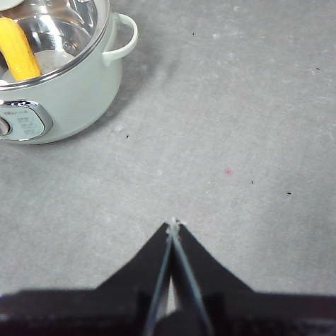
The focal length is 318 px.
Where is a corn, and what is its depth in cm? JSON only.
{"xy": [15, 48], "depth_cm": 43.2}
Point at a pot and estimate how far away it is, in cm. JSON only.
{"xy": [50, 92], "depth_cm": 36.4}
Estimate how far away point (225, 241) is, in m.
0.421
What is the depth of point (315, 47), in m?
0.569
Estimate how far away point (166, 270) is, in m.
0.103
